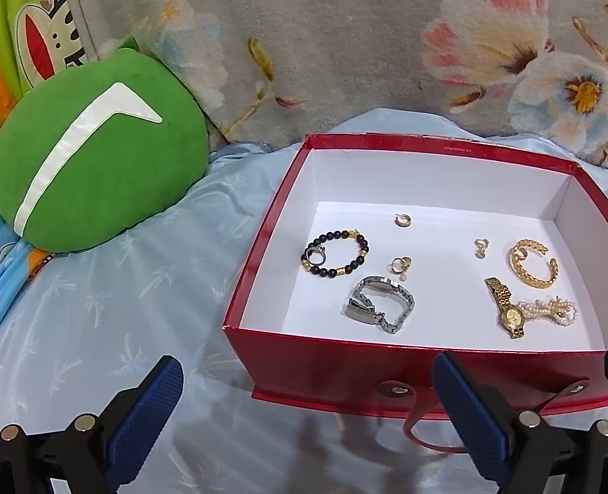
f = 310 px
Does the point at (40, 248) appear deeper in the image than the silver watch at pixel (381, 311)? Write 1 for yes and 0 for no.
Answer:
1
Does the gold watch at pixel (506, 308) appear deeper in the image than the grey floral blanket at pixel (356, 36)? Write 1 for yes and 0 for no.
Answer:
0
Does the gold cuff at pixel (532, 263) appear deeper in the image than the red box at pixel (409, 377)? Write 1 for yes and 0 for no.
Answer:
1
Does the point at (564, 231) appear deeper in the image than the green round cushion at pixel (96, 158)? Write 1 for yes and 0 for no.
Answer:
0
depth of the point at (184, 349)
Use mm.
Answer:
Seen from the camera, the point at (184, 349) lies at a depth of 243 mm.
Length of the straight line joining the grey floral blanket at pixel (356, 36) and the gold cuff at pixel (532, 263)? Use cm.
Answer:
A string stretched from the grey floral blanket at pixel (356, 36) to the gold cuff at pixel (532, 263) would measure 34.3 cm.
